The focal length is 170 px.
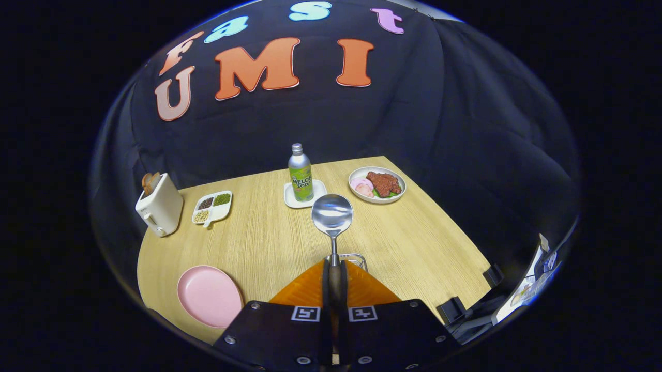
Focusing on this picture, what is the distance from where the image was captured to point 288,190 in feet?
1.90

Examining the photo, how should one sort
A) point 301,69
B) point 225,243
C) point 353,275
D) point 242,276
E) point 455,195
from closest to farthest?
point 353,275 < point 242,276 < point 225,243 < point 301,69 < point 455,195

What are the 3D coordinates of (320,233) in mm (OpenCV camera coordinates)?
(-38, 119, 427)

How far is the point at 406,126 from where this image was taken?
2.424 ft

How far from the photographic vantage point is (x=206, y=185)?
63.5 centimetres

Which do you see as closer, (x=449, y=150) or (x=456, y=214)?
(x=449, y=150)

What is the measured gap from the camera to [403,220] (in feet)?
1.45

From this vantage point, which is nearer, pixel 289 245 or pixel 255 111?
pixel 289 245

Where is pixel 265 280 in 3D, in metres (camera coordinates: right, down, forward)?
(-0.155, 0.224, 0.306)

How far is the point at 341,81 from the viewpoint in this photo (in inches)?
21.74

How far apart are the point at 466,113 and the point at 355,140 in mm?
562

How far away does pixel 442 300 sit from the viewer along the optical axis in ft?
0.76

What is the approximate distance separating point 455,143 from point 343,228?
0.76 meters

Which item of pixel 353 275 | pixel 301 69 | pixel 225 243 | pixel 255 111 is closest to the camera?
pixel 353 275

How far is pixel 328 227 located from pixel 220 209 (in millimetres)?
498

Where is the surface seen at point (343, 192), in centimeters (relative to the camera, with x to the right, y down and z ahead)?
(2.6, -0.3, 57.0)

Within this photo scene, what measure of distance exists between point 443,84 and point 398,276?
0.87 metres

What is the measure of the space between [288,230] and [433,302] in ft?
1.36

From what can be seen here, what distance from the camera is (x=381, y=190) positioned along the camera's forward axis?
532 mm

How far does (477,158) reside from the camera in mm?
526

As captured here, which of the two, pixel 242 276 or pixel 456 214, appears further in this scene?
pixel 456 214

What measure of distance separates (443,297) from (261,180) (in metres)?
0.76

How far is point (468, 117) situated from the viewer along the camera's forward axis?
47.8cm
